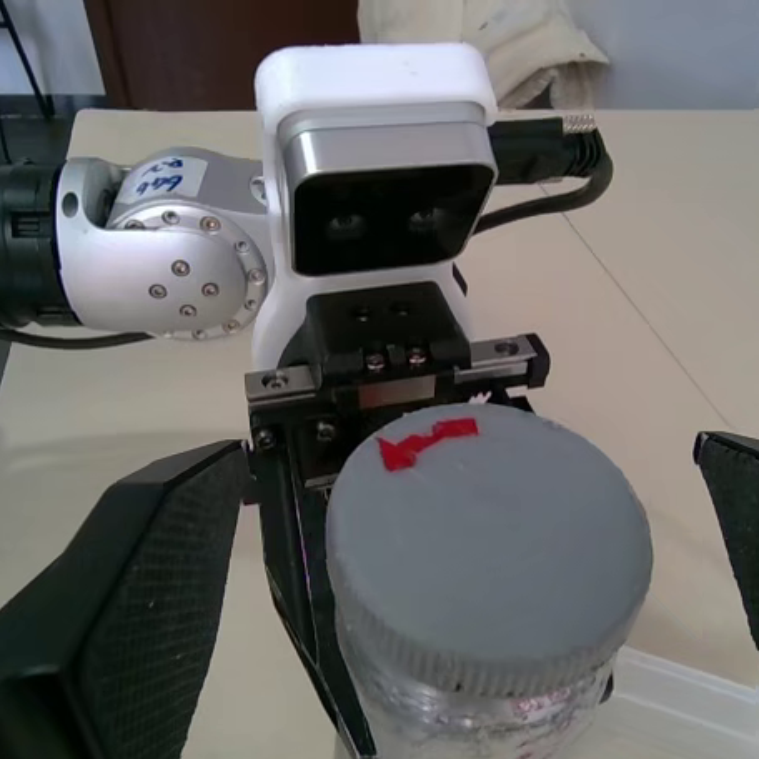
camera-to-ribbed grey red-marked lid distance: 0.088 meters
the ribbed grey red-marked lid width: 0.043 meters
